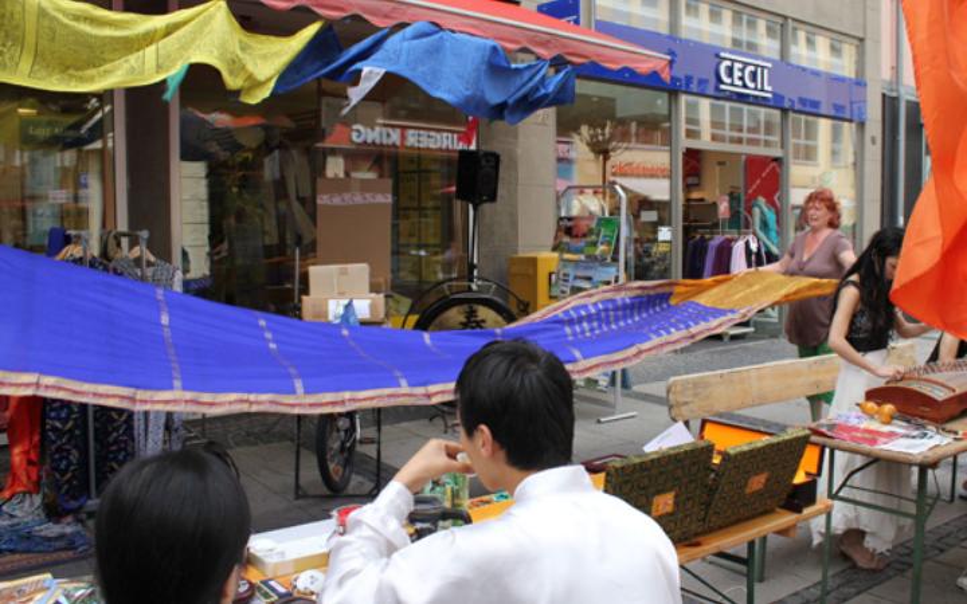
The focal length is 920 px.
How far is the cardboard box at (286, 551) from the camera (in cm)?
276.6
